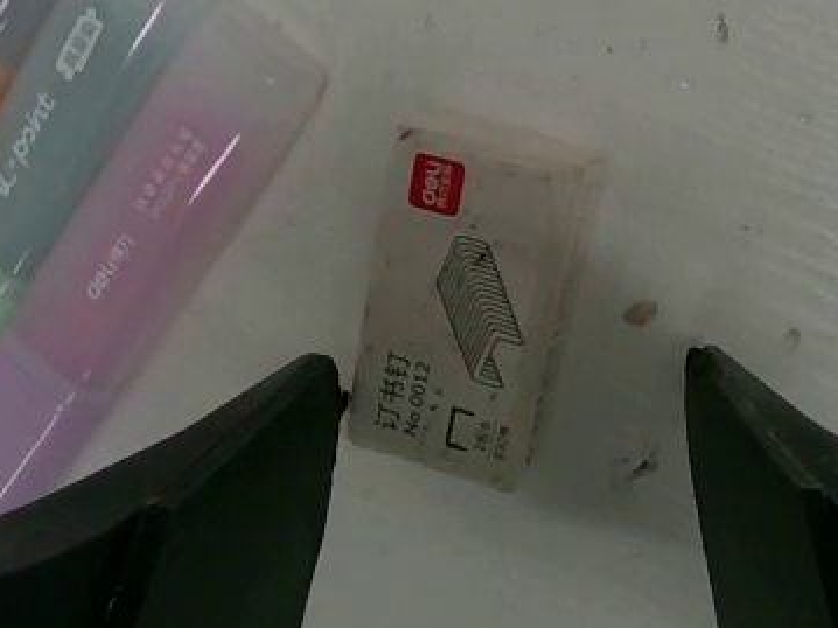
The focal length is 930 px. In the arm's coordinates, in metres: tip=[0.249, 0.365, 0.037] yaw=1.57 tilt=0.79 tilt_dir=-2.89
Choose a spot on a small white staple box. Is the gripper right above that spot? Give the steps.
Small white staple box: at (482, 302)
Where the gripper would land: (511, 369)
Gap right in the picture ~ -0.003 m
Gap up in the picture ~ 0.012 m
Picture right, in the arm's axes = (cos(yaw), sin(yaw)) = (cos(1.57), sin(1.57)) = (0.001, 1.000)
Picture up, in the arm's axes = (-sin(yaw), cos(yaw)) = (-1.000, 0.001)
Move = gap right * picture right + gap up * picture up = -0.003 * (0.001, 1.000) + 0.012 * (-1.000, 0.001) = (-0.012, -0.003) m
Goal = tip + move = (0.249, 0.365) + (-0.012, -0.003) = (0.237, 0.362) m
Distance to move = sqrt((-0.012)**2 + (-0.003)**2) = 0.012 m
Lined up (within 0.02 m)? 0.012 < 0.02, so yes
